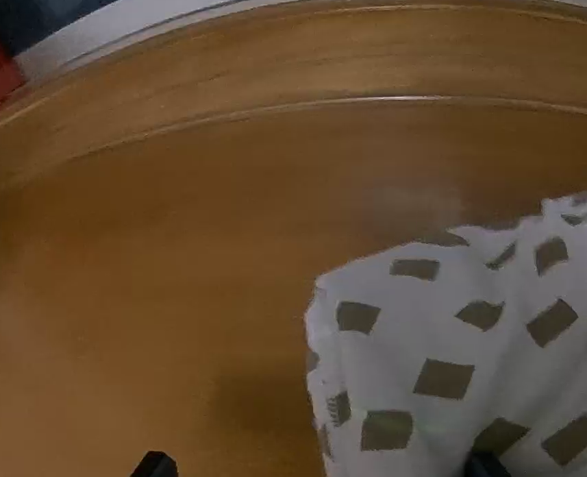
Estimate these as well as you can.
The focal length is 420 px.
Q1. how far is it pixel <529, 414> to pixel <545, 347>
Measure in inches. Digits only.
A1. 0.8

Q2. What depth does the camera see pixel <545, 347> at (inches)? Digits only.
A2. 4.1

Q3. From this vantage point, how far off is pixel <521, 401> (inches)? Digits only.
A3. 4.0

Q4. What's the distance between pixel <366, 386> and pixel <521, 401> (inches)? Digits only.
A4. 1.8

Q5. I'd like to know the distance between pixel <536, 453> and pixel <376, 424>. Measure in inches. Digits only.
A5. 2.0

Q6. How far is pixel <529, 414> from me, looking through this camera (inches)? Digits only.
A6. 3.9

